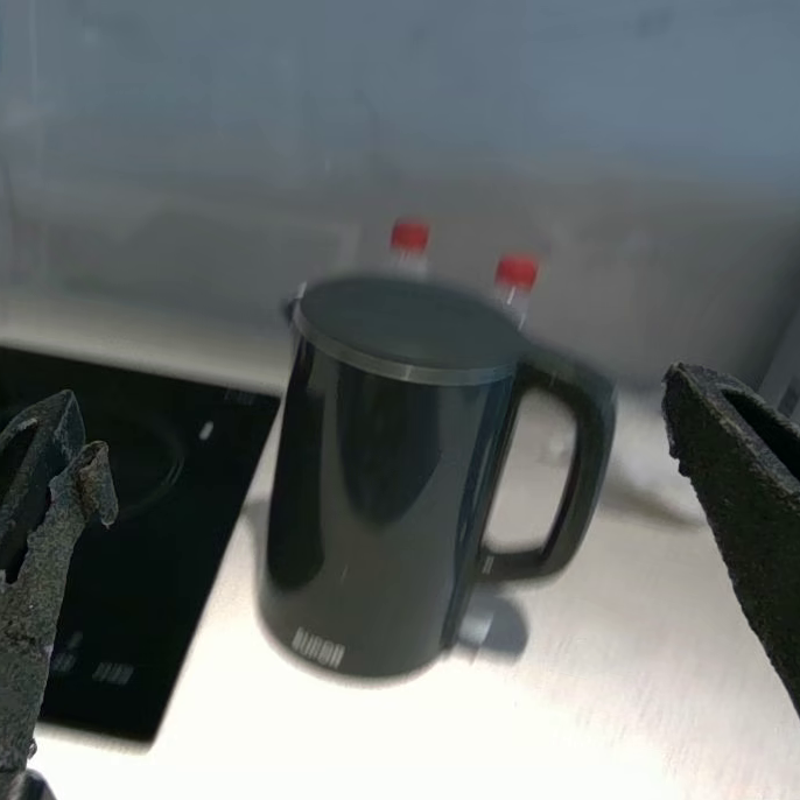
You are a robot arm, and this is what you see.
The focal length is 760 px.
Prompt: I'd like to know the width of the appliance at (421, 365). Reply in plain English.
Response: Side to side, the width of the appliance at (421, 365) is about 179 mm.

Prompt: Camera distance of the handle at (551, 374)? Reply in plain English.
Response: The range from the camera to the handle at (551, 374) is 394 mm.

